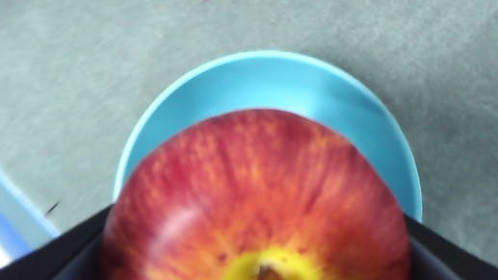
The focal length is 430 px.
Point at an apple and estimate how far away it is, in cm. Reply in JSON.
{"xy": [256, 232], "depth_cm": 8.2}
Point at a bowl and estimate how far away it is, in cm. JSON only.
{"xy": [266, 83], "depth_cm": 19.1}
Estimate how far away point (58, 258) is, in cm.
9.0
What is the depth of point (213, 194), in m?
0.082
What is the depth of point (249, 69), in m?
0.181
